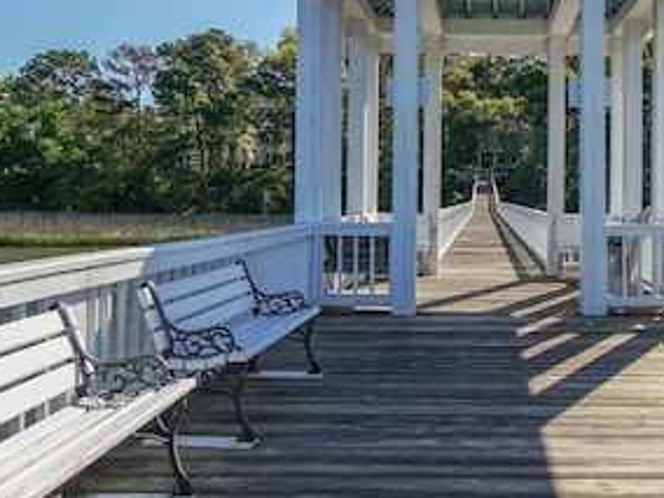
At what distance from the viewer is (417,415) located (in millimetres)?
3621

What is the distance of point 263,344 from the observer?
11.6 ft

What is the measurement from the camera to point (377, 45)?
30.8 ft

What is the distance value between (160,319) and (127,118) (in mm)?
46231

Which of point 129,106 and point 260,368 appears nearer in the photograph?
point 260,368

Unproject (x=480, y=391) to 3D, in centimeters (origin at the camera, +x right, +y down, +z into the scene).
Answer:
(81, 77, 399)

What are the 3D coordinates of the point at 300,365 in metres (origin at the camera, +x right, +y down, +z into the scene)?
(-0.17, 0.70, 4.70)

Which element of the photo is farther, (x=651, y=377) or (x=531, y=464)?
(x=651, y=377)

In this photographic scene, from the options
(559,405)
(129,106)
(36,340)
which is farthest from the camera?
(129,106)

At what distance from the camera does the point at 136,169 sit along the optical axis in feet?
142

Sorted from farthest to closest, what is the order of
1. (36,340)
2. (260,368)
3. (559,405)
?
(260,368)
(559,405)
(36,340)

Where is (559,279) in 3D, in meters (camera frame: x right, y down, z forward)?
(2.59, 0.35, 8.15)

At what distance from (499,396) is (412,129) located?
9.16 ft

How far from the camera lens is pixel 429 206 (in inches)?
412

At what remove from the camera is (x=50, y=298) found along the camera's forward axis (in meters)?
2.90

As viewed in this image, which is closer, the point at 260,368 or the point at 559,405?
the point at 559,405

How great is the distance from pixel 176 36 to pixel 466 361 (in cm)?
4257

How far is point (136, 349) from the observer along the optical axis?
144 inches

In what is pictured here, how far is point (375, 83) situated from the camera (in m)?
9.92

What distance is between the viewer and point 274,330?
154 inches

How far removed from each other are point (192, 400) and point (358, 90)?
5476mm

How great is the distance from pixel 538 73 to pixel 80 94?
29.2 metres

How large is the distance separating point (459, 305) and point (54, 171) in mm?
41263
